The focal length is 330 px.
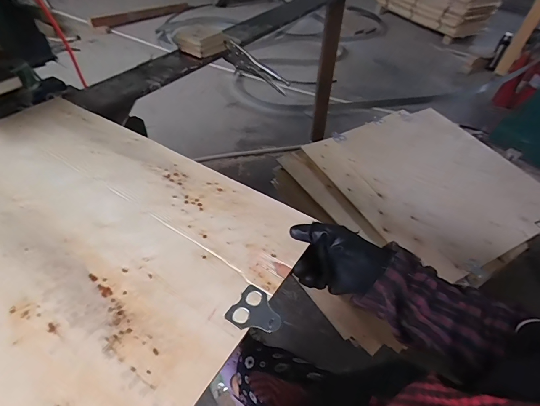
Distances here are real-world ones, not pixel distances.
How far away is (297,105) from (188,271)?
2.233 metres

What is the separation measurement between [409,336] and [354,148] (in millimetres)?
840

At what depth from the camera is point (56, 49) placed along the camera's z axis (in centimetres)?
110.2

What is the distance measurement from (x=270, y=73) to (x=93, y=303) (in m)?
0.693

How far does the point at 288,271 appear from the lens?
1.270 ft

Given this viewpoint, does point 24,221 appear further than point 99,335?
Yes

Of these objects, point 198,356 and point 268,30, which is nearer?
point 198,356

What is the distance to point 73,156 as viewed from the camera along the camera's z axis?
1.743 ft

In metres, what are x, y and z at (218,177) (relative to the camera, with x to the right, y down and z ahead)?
(-0.078, -0.039, 0.498)

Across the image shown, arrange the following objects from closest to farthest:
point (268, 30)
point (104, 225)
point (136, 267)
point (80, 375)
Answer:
point (80, 375), point (136, 267), point (104, 225), point (268, 30)

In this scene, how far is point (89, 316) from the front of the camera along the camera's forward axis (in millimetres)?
342

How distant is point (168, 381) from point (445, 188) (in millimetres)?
1010

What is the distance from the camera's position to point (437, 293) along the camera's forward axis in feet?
1.256

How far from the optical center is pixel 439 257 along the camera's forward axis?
0.858 meters

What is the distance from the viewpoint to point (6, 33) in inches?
32.54

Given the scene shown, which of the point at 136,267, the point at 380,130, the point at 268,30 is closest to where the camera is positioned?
the point at 136,267

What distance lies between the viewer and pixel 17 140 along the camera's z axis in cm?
56.1

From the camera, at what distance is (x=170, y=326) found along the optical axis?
0.337 m

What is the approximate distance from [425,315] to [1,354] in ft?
1.456

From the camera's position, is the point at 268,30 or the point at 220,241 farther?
the point at 268,30

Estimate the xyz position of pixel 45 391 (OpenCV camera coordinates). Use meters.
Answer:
(-0.202, 0.169, 0.293)

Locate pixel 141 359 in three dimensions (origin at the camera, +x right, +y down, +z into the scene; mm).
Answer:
(-124, 150, 314)

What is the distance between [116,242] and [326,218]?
681mm
